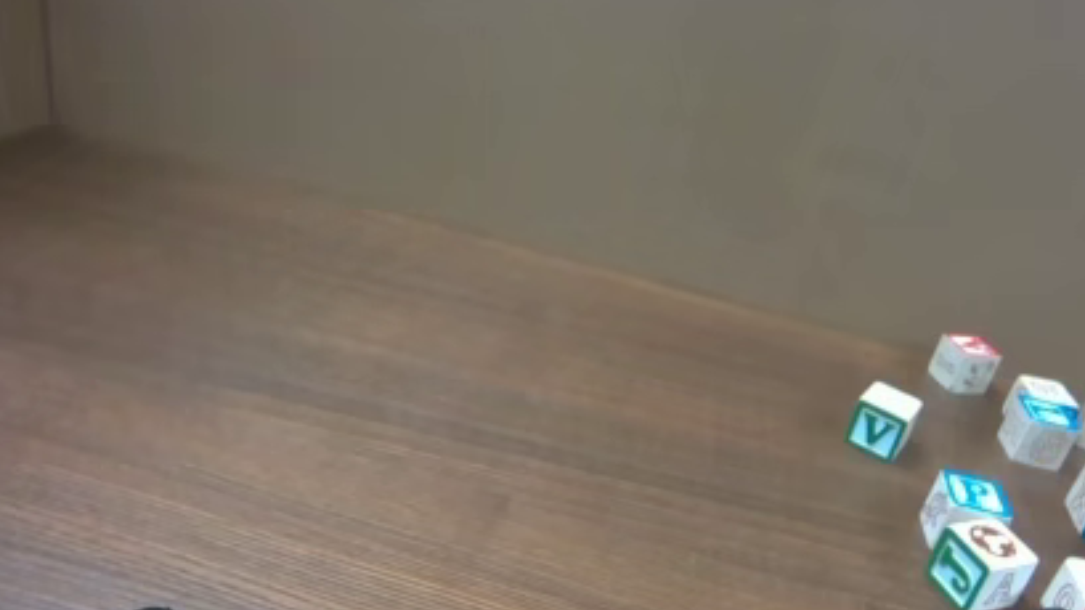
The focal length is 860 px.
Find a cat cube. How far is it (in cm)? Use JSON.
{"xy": [985, 560], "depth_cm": 36.8}
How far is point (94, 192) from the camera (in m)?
0.577
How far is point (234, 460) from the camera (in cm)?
37.2
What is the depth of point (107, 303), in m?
0.462
